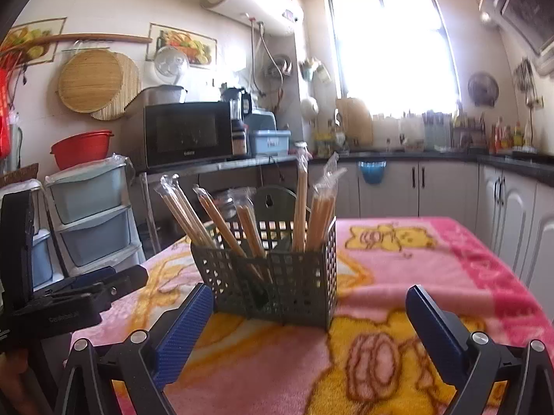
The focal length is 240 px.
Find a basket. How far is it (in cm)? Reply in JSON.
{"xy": [301, 294], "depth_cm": 26.2}
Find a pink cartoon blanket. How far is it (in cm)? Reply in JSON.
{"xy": [267, 396], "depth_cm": 17.4}
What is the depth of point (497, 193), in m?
0.863
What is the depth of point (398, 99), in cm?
184.9
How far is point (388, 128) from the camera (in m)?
1.900
